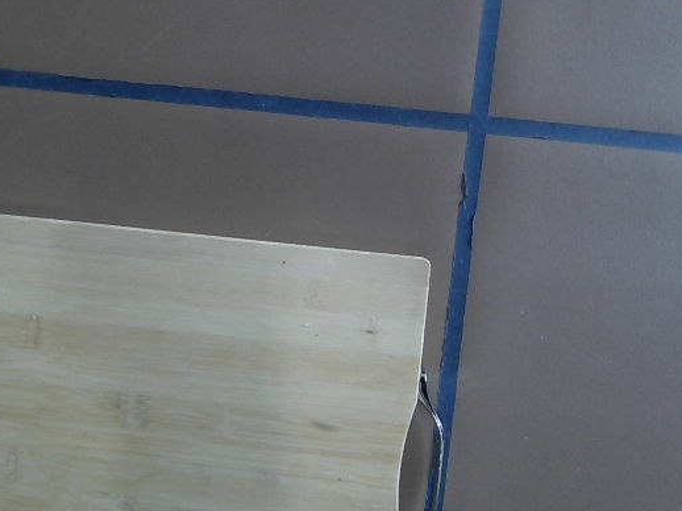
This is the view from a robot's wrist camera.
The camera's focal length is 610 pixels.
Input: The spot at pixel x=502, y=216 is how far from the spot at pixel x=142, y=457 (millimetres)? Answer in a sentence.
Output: The Euclidean distance from the spot at pixel x=142, y=457 to the spot at pixel x=502, y=216 measures 245 millimetres.
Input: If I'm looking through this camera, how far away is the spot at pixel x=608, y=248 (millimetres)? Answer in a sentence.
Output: The camera depth at the spot at pixel x=608, y=248 is 355 millimetres.
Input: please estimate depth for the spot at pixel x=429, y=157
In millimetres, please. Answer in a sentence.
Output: Measured from the camera, the spot at pixel x=429, y=157 is 350 millimetres away.
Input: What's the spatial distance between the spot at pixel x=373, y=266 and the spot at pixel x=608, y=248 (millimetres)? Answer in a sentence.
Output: The vector from the spot at pixel x=373, y=266 to the spot at pixel x=608, y=248 has a length of 137 millimetres.
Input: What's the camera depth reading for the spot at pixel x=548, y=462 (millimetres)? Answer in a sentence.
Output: Along the camera's viewing axis, the spot at pixel x=548, y=462 is 362 millimetres out.
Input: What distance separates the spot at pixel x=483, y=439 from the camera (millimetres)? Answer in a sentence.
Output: The spot at pixel x=483, y=439 is at a depth of 360 millimetres.
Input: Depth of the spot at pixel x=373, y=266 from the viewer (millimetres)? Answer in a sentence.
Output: The spot at pixel x=373, y=266 has a depth from the camera of 339 millimetres.
